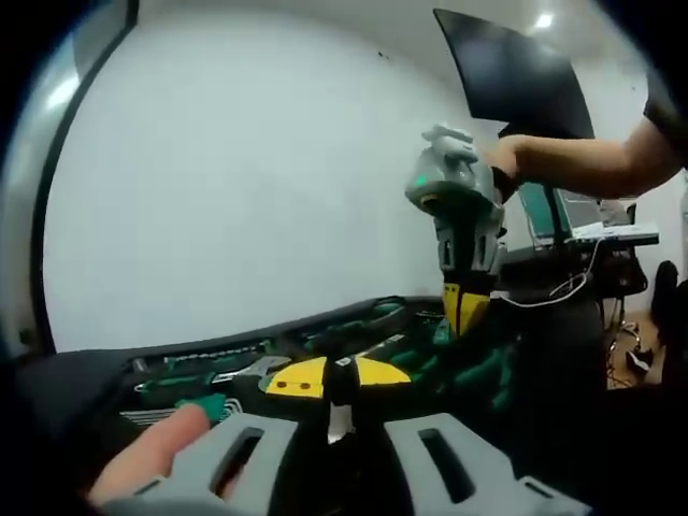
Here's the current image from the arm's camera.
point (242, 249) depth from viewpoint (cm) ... 59.4
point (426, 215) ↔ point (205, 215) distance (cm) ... 92.7
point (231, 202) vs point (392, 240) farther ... point (392, 240)
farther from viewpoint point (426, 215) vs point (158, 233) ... point (426, 215)
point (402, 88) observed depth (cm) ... 113.3
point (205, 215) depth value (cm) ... 54.3
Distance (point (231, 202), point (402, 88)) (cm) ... 126.8
